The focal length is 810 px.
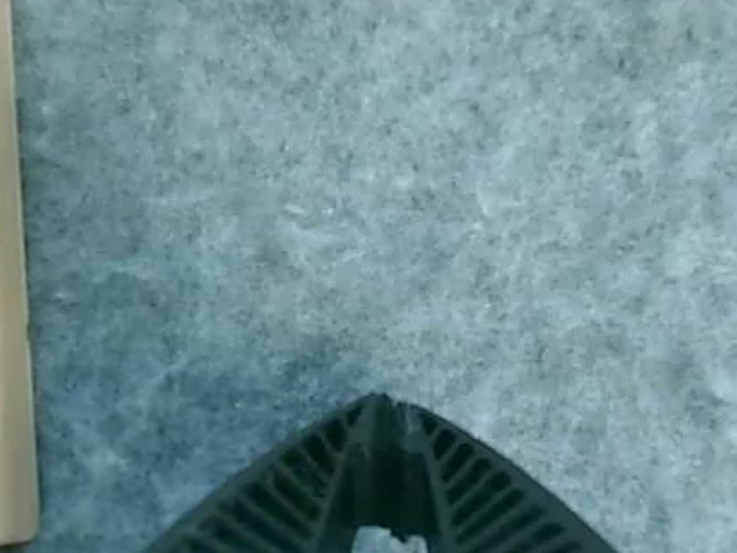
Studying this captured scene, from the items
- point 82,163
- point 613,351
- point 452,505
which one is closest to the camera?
point 452,505

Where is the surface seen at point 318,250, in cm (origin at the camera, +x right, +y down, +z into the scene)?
(-0.9, -0.5, 14.8)

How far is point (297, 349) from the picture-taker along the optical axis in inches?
5.73

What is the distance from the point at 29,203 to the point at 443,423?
0.301 ft

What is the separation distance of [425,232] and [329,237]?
17 mm

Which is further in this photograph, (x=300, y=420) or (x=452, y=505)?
(x=300, y=420)

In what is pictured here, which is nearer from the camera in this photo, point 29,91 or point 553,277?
point 553,277

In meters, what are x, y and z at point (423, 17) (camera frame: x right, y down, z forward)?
(0.010, -0.049, 0.153)

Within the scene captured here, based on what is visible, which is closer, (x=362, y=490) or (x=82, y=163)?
(x=362, y=490)

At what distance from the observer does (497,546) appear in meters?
0.093

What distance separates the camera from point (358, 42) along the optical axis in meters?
0.154

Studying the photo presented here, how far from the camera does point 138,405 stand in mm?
149

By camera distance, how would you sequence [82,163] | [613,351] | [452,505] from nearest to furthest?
[452,505] < [613,351] < [82,163]

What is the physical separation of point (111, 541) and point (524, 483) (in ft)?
0.258

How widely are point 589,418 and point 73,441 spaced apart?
9.0cm

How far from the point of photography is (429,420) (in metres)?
0.121

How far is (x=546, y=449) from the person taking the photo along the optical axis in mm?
135

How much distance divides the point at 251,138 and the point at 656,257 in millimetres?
77

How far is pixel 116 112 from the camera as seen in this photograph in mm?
160

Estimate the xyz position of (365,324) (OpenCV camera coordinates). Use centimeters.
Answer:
(0.0, 0.8, 14.4)

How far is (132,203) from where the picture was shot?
0.156 m

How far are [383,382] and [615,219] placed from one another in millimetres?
50

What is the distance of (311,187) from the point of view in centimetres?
15.1
